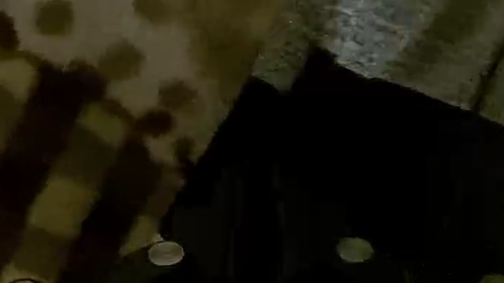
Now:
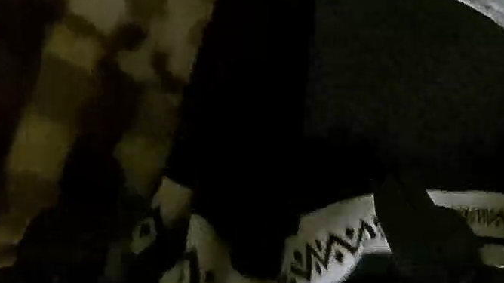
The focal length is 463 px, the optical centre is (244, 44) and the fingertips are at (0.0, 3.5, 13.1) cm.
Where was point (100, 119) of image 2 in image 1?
[119, 189]
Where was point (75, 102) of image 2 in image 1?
[98, 170]
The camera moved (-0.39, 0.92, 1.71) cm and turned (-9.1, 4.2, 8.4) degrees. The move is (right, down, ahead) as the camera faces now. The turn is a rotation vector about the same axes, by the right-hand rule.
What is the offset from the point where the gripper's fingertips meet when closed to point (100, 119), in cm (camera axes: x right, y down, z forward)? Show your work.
Match in image 1: (119, 189)
Lens distortion: too large to triangulate
Depth ≈ 12.0 cm
Right of the camera ≈ -3.9 cm
Down from the camera ≈ 2.0 cm
From the fingertips = (right, down, depth) − fingertips = (-3.9, 2.0, 12.0) − (0.0, 3.5, 13.1) = (-3.9, -1.5, -1.1) cm
Between the fingers? maybe
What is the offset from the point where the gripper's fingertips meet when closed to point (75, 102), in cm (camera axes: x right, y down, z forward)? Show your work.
Match in image 1: (98, 170)
Lens distortion: too large to triangulate
Depth ≈ 11.6 cm
Right of the camera ≈ -4.5 cm
Down from the camera ≈ 1.5 cm
From the fingertips = (right, down, depth) − fingertips = (-4.5, 1.5, 11.6) − (0.0, 3.5, 13.1) = (-4.5, -2.0, -1.5) cm
Between the fingers? no
